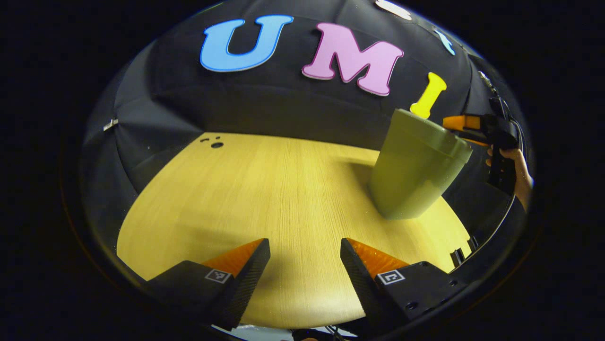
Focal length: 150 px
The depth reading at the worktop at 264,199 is 36 cm.
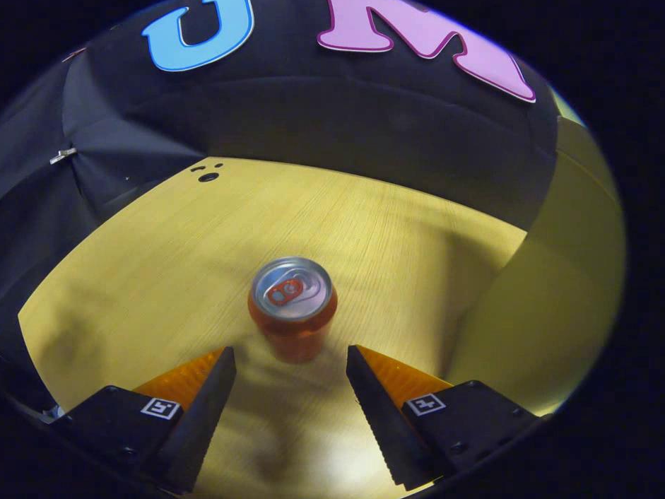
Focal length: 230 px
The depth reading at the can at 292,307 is 13 cm.
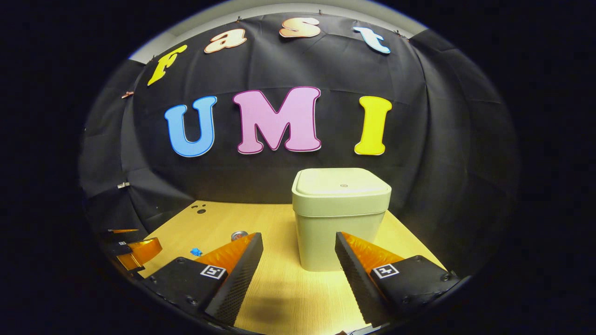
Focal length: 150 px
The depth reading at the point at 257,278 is 30 cm.
